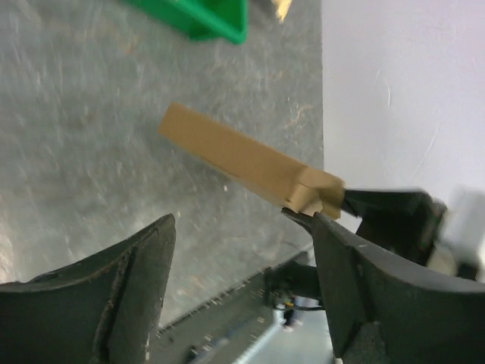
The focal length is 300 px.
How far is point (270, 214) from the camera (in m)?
0.55
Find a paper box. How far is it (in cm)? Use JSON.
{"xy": [289, 183], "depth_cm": 21.5}
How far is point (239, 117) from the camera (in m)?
0.46
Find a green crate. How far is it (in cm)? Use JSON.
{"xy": [204, 19], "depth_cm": 29.7}
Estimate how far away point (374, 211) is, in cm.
25.2
